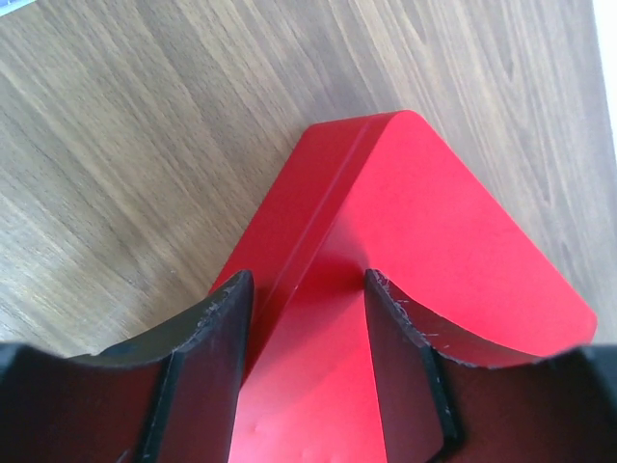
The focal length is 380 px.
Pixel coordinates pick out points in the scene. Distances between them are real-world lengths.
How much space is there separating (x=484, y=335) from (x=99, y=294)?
7.54 inches

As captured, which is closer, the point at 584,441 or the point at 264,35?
the point at 584,441

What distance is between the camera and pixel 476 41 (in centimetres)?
25.7

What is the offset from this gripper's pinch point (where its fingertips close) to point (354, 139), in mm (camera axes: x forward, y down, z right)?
(8, -55, 21)

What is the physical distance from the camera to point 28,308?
0.153 meters

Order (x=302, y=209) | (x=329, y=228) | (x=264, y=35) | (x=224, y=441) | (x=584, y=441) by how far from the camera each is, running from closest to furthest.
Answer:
(x=584, y=441) → (x=224, y=441) → (x=329, y=228) → (x=302, y=209) → (x=264, y=35)

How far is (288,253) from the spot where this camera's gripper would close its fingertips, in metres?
0.010

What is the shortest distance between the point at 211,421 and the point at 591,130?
0.409 meters

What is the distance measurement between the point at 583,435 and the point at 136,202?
6.72 inches

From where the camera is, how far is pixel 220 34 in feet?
0.574

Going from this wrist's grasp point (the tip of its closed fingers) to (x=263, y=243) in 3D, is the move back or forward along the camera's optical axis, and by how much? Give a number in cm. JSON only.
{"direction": "forward", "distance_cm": 2.2}

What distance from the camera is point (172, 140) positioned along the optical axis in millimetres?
171

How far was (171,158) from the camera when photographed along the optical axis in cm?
17.2

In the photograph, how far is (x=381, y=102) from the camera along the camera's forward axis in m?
0.225

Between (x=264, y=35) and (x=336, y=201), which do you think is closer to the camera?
(x=336, y=201)

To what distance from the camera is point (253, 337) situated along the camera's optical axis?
139mm

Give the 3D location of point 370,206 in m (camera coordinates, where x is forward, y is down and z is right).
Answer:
(0.146, -0.008, 0.024)

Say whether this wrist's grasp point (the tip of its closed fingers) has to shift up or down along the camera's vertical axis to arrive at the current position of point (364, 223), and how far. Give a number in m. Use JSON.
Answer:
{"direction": "up", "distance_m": 0.020}

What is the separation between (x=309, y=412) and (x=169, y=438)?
9.3 cm

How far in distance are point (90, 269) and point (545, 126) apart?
343mm

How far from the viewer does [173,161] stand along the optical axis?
173 millimetres

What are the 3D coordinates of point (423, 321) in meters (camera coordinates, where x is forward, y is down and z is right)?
(0.092, 0.023, 0.028)

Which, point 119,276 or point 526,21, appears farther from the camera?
point 526,21

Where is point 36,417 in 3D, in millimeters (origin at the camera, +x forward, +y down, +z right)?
(39, 20, -29)

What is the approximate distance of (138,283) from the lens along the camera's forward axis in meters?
0.173

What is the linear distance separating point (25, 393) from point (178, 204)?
0.145 metres

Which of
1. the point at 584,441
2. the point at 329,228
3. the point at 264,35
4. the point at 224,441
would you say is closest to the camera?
the point at 584,441
